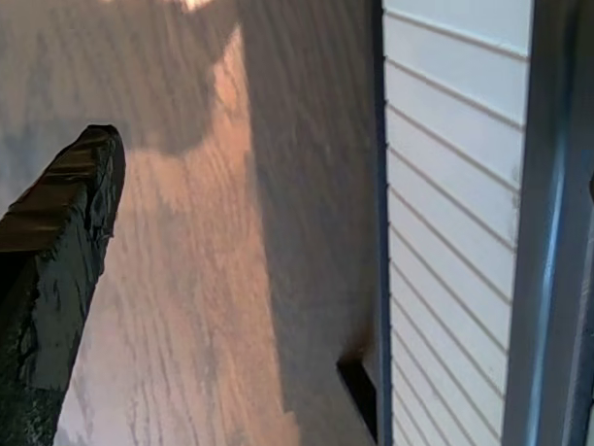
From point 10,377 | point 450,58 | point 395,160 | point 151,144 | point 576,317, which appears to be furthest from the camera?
point 151,144

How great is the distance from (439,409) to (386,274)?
0.248 feet

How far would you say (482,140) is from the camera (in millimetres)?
210

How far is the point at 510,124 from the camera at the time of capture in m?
0.191

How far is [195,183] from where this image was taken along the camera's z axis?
41.0 centimetres

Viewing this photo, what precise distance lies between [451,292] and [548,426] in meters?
0.085

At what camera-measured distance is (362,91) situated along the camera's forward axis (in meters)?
0.414

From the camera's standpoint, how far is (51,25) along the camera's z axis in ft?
1.141

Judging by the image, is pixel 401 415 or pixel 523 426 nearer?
pixel 523 426

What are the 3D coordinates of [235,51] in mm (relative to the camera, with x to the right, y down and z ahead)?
(-38, -106, 381)

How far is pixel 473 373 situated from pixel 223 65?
0.235 metres

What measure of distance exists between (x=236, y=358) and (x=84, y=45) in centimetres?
24.9

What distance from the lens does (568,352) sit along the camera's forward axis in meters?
0.168

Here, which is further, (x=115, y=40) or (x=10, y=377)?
(x=115, y=40)

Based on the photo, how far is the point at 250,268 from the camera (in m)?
0.448

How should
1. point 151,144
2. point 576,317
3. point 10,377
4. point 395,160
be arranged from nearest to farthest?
point 10,377, point 576,317, point 395,160, point 151,144

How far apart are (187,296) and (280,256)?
0.232 feet

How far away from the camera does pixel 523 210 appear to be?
0.538ft

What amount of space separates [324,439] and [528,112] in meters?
0.436

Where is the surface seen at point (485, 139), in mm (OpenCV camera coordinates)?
(64, -28, 208)

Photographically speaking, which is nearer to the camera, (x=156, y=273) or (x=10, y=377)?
(x=10, y=377)

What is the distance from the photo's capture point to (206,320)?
45.6 cm

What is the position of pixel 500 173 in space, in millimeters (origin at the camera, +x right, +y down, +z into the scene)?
(66, -16, 202)
